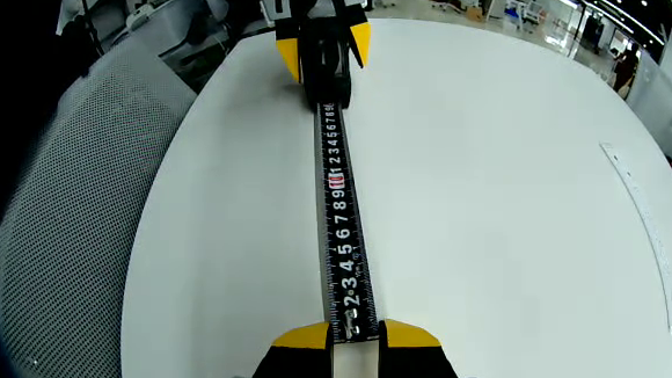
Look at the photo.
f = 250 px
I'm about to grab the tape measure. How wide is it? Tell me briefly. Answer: Around 24 mm across.
